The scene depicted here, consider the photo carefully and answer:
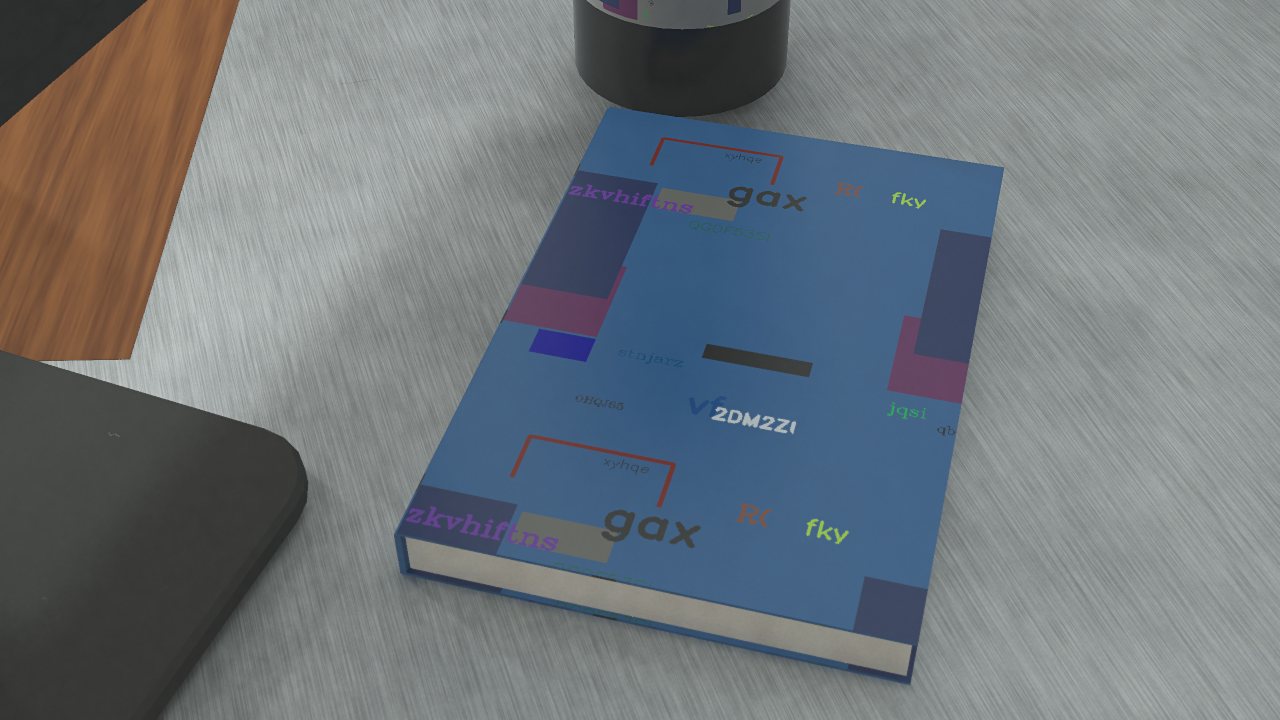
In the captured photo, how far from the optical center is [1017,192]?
59.5 cm

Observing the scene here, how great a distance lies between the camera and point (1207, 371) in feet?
1.723

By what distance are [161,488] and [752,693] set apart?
18.6 centimetres

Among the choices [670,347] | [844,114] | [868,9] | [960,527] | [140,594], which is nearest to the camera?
[140,594]

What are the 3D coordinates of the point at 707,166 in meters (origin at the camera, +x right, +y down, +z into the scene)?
(0.024, -0.070, 0.577)

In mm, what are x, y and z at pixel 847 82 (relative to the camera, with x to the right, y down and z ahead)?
(84, -113, 648)

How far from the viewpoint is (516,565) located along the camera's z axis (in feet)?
1.480

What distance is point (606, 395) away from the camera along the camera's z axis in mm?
492

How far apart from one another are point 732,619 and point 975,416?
12.0cm

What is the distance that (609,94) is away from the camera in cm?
63.7

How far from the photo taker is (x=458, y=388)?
0.521 m

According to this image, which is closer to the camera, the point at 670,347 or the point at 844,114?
the point at 670,347

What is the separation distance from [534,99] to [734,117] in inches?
3.18

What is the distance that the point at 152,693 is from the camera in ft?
1.393

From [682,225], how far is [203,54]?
241 mm

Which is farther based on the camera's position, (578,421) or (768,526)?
(578,421)

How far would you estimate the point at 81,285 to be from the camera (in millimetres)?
559
